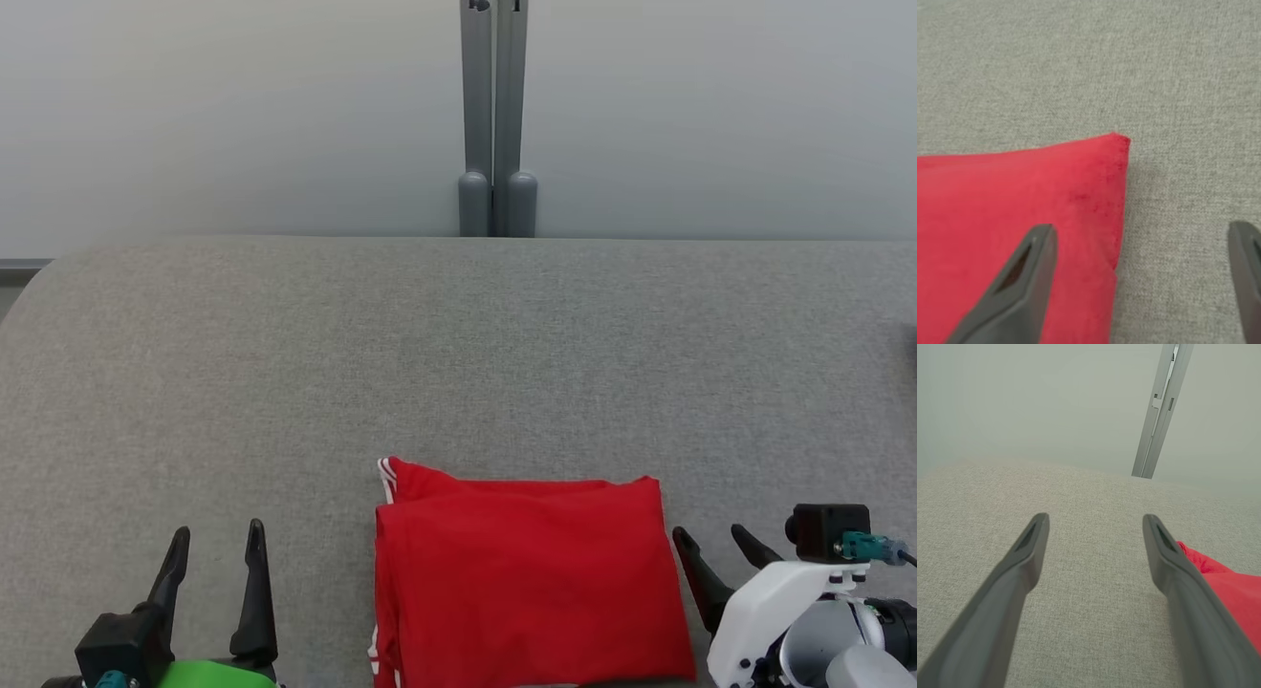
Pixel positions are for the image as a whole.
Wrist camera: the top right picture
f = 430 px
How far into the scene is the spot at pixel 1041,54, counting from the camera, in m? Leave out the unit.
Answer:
0.248
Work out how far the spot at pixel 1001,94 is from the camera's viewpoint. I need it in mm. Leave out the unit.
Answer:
239
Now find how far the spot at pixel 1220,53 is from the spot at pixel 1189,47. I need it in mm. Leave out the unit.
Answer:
17
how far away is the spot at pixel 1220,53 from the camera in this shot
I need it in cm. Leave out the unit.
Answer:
20.0
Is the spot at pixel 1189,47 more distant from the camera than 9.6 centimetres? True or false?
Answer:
true
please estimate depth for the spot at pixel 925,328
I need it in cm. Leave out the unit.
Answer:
13.5
